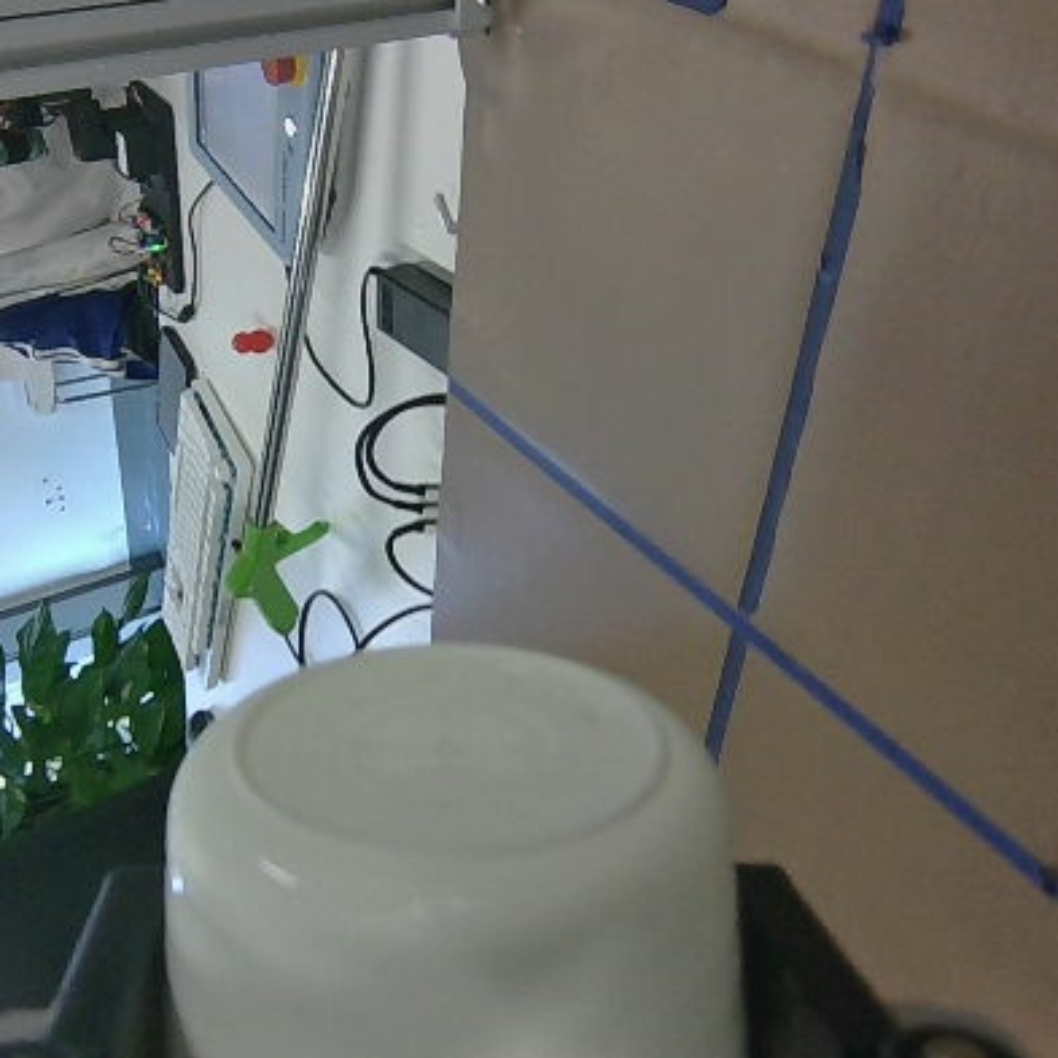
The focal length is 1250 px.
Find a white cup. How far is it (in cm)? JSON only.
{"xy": [448, 878], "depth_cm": 10.5}
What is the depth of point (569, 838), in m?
0.11
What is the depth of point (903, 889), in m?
0.51
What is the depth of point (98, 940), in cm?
13.4
